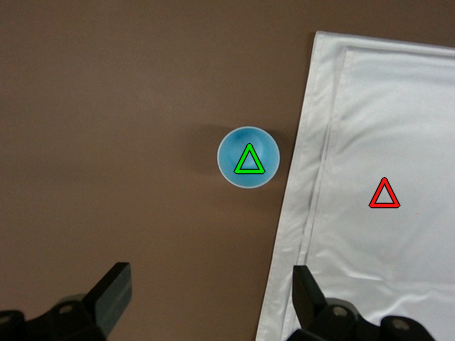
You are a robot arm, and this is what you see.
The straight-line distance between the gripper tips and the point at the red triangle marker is thirty-seven centimetres.
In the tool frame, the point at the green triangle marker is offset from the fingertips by four centimetres right, six centimetres up and twenty-six centimetres forward.
